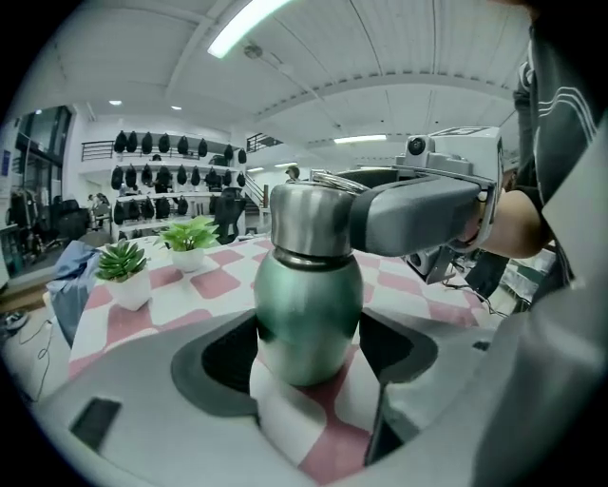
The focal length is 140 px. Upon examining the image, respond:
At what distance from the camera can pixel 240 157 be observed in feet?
6.92

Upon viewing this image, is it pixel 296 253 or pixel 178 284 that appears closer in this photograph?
pixel 296 253

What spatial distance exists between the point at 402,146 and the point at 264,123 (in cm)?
378.6

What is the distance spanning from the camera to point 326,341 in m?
0.07

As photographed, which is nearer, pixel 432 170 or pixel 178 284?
pixel 432 170

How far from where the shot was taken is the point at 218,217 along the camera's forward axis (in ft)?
5.11

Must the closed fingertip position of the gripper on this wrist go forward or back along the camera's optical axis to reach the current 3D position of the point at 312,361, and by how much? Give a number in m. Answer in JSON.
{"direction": "back", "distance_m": 0.031}

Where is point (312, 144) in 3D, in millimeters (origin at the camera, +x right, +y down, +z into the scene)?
(176, -3009, 3938)

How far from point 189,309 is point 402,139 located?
4.43 meters

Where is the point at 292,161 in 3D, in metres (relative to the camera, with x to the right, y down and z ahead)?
(-0.551, -3.105, 5.119)

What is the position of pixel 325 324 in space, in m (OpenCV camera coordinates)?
(0.010, 0.046, 0.072)

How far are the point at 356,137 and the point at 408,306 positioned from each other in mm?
3565

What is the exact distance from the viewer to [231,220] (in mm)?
1751

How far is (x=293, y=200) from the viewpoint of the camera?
0.219 ft

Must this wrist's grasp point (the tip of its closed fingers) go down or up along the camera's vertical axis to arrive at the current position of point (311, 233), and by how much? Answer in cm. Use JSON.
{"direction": "up", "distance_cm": 5.7}

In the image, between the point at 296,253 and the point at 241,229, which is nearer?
the point at 296,253

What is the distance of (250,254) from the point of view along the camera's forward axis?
0.33m

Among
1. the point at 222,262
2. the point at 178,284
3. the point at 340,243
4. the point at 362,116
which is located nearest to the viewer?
the point at 340,243

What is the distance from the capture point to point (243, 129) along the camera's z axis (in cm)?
239.8

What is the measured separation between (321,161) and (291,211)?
19.429ft

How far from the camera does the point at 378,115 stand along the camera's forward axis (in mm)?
2139

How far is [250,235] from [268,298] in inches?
54.06

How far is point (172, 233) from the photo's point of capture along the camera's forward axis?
7.49 inches

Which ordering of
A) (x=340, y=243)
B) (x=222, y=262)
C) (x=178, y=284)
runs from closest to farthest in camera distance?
(x=340, y=243), (x=178, y=284), (x=222, y=262)

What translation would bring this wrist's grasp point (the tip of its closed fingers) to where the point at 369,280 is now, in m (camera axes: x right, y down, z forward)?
(0.106, 0.018, 0.134)

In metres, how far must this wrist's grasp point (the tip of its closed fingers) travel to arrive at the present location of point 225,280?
0.18

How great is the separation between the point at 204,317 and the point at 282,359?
4.63 inches
